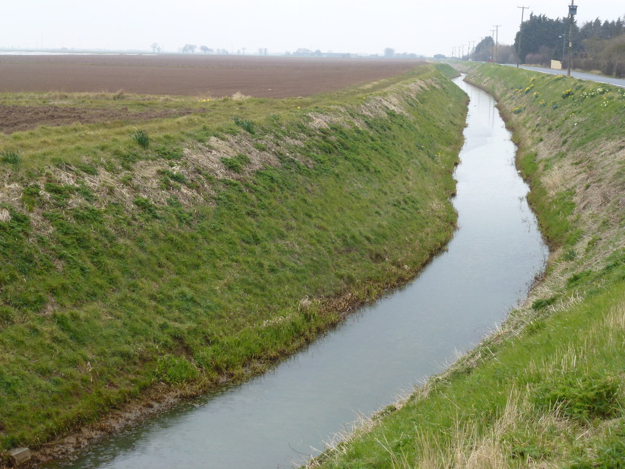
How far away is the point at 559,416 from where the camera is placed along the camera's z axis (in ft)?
24.0

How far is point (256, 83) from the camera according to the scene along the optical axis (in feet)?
216

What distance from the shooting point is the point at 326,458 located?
9859 mm

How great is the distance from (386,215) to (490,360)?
1331 centimetres

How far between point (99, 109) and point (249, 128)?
11.7m

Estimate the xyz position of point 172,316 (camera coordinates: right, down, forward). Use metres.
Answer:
(-3.62, 2.12, 14.52)

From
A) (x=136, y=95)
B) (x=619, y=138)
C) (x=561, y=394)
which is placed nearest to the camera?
(x=561, y=394)

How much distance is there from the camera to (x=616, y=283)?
12.1 m

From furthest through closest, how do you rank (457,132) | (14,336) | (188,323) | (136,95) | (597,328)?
(457,132), (136,95), (188,323), (14,336), (597,328)

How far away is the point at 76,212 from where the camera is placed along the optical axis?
15.6 metres

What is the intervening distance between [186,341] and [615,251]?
37.9 ft

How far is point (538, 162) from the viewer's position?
32.7 metres

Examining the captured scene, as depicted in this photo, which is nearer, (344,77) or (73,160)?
(73,160)

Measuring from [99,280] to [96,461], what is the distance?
191 inches

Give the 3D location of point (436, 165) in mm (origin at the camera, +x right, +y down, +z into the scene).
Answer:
(7558, -4236, 34344)

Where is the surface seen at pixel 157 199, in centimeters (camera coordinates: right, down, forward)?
(-495, -112, 1798)

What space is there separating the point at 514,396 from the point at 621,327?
2.33 meters

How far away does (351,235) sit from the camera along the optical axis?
21500mm

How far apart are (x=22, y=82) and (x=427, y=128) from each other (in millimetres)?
40490

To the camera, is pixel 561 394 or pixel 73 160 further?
pixel 73 160

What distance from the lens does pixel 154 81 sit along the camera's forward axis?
6712cm

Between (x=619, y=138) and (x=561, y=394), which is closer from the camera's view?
(x=561, y=394)

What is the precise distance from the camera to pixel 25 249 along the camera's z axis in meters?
13.7
